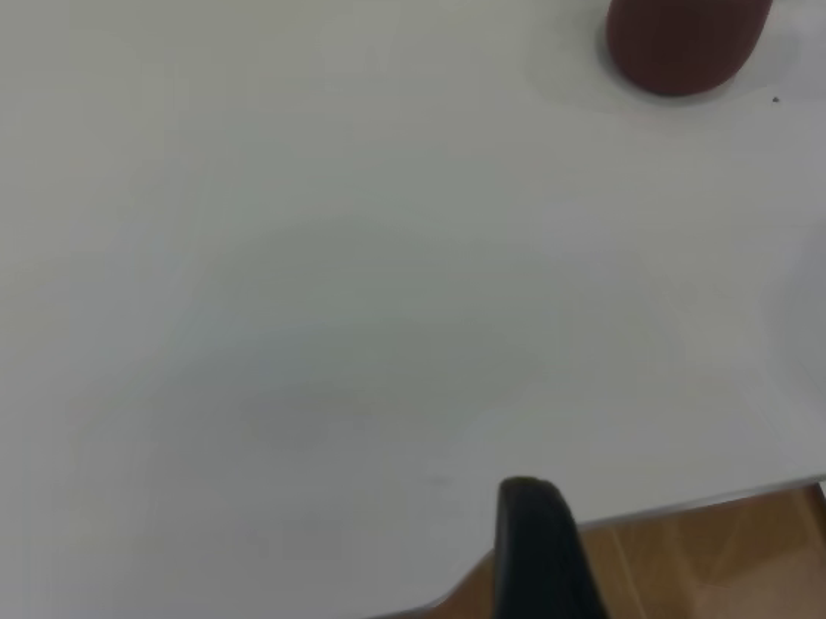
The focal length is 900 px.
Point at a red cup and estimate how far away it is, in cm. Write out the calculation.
Pixel: (683, 27)
Endpoints: (606, 32), (761, 32)
Size in the image = 761 − 606 = 155 px
Real size ≈ 9.5 cm
Depth = focal length × real size ÷ size in the image = 900 × 9.5 ÷ 155 = 55.2 cm
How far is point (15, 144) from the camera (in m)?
0.58
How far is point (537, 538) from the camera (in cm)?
10.6
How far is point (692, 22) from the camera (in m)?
0.54
